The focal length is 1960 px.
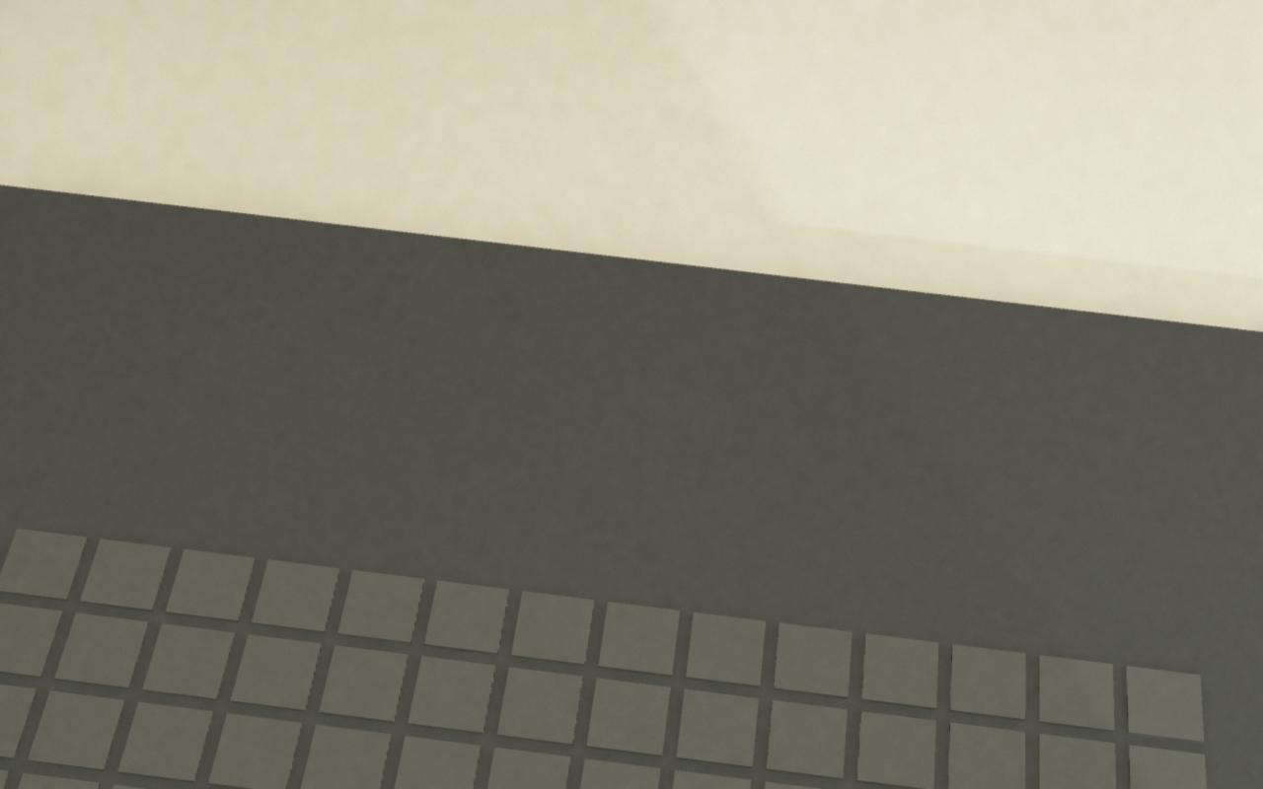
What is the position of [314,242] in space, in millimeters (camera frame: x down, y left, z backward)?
(-38, 79, -490)

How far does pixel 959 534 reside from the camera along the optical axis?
446 mm

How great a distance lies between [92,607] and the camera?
1.401 ft

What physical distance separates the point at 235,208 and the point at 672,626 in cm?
17.1

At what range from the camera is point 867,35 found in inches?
21.94

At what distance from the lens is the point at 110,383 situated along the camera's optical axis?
46.2 centimetres

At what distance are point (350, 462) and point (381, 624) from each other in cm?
4.4

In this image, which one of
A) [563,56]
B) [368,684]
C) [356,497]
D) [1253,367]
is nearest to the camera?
[368,684]

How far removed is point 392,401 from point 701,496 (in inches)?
3.02

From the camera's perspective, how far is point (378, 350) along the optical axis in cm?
47.1

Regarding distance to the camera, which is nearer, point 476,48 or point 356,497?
point 356,497

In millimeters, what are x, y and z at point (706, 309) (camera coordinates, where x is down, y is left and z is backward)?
(-21, -19, -482)

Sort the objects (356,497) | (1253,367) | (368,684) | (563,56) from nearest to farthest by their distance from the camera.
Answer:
1. (368,684)
2. (356,497)
3. (1253,367)
4. (563,56)

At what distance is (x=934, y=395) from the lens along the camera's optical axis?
1.538 feet

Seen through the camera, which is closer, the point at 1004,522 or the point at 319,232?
the point at 1004,522

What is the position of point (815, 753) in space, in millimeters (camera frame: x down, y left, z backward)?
(76, -39, -412)

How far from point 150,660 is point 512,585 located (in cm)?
7.9

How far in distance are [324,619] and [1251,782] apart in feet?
0.66

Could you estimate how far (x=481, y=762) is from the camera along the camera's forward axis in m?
0.41

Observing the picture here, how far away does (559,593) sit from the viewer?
0.43 meters

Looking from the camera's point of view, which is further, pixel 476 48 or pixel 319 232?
pixel 476 48

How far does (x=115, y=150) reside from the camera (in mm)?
521

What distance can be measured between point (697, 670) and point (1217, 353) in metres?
0.16
